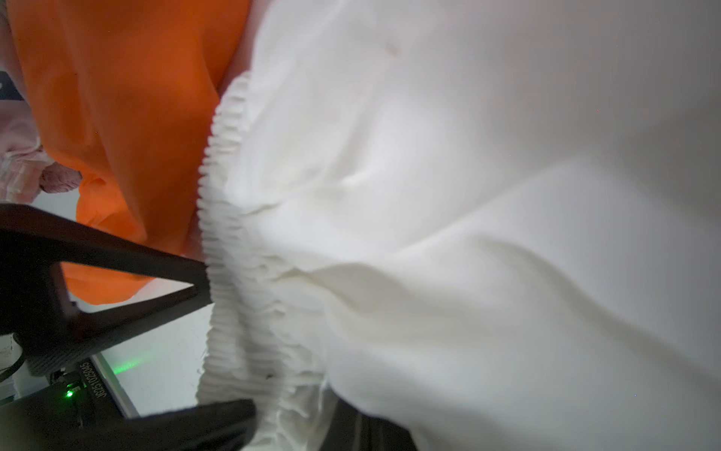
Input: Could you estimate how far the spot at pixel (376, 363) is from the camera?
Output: 7.5 cm
